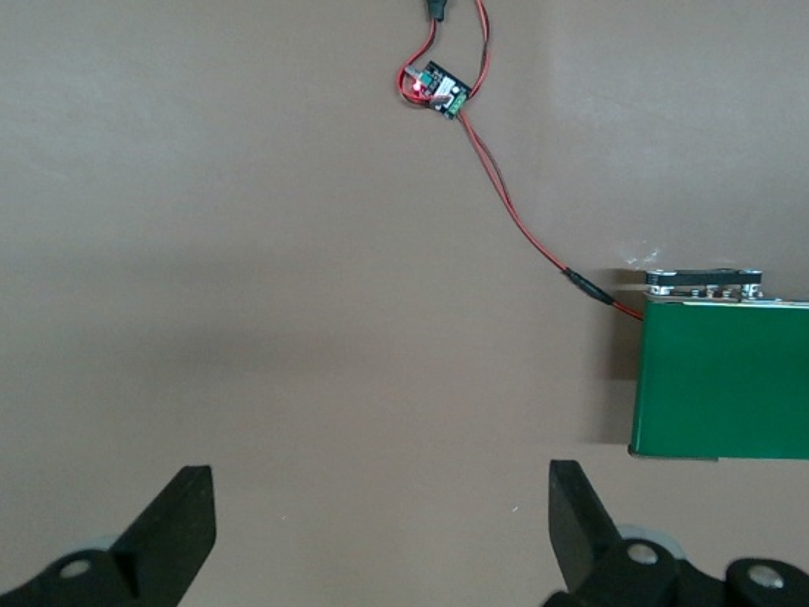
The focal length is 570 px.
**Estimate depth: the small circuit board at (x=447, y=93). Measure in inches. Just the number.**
21.3

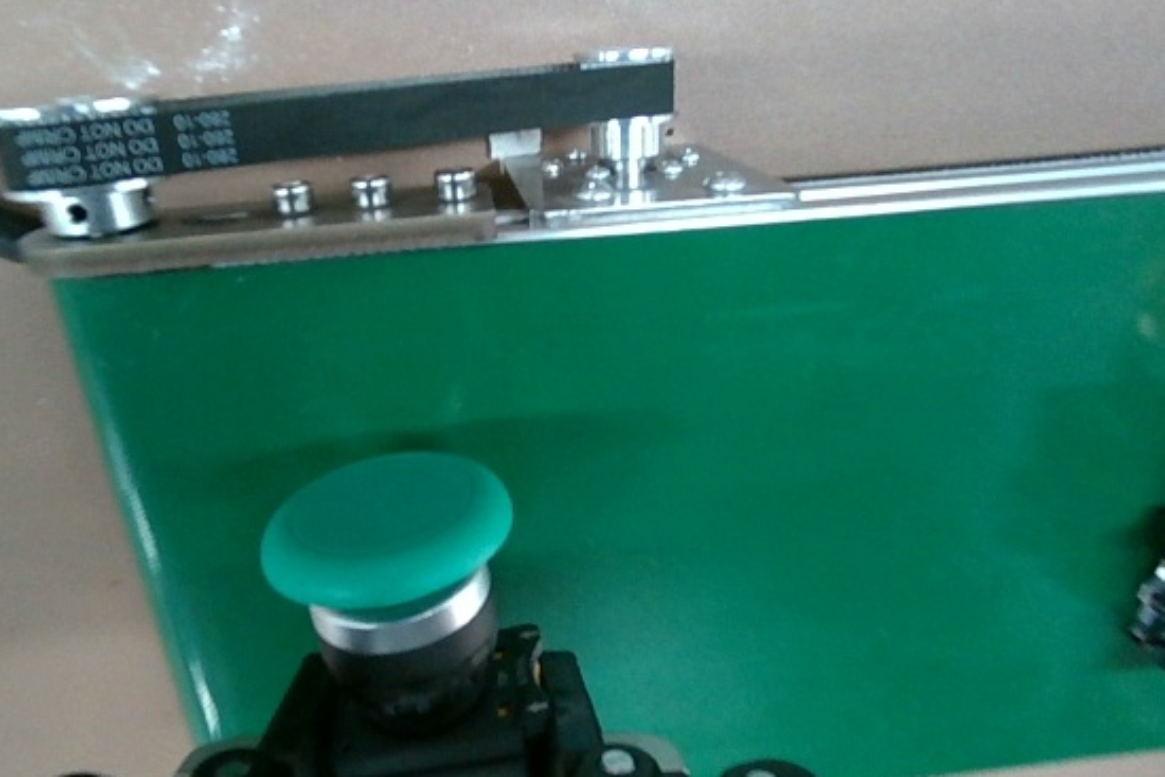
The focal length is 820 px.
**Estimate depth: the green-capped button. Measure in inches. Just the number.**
5.3

